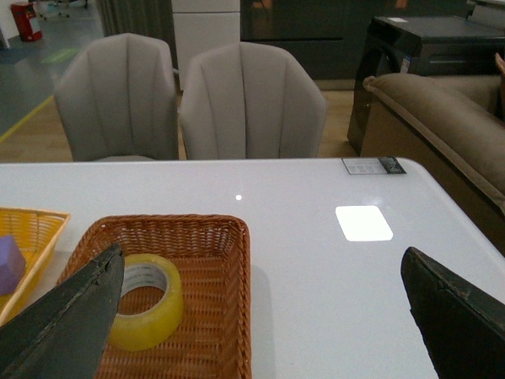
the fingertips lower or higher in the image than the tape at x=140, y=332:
Higher.
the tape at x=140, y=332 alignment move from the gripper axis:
Left: 12 centimetres, down: 28 centimetres.
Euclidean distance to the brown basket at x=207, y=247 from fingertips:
44 centimetres.
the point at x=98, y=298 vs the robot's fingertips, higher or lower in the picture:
Lower.
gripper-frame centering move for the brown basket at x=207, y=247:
Left: 5 centimetres, down: 28 centimetres.
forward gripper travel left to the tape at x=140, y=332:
17 centimetres.
